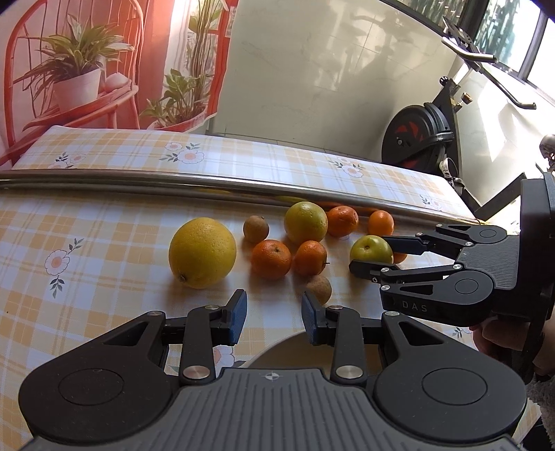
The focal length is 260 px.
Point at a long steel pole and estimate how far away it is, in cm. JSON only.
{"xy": [208, 186], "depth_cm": 28.1}
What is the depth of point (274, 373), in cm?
6.1
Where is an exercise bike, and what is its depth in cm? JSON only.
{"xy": [427, 139], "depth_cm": 96.5}
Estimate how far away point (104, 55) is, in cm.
42.2
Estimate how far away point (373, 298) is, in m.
0.257
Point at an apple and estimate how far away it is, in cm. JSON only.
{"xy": [371, 248], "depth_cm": 25.0}
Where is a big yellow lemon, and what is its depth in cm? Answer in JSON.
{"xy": [202, 252], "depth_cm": 19.0}
